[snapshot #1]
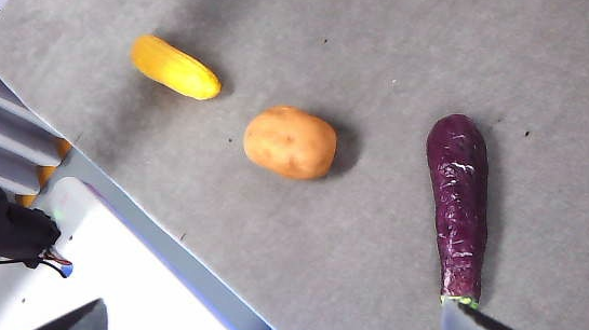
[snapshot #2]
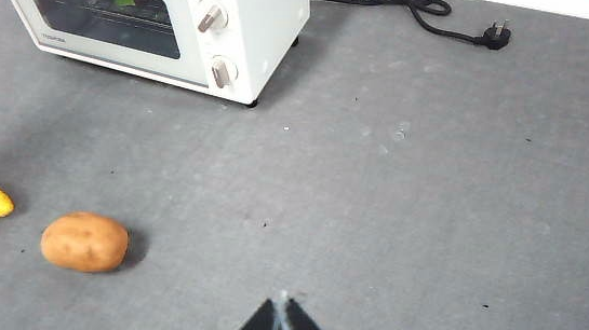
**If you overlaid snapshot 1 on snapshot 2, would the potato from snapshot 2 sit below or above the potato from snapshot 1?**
below

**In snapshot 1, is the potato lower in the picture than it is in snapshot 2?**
no

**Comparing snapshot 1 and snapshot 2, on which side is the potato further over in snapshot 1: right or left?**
right

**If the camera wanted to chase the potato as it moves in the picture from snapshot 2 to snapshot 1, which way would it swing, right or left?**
right

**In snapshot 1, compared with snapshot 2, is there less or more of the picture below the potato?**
more

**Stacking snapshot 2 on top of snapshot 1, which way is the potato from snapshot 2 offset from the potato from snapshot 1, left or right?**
left

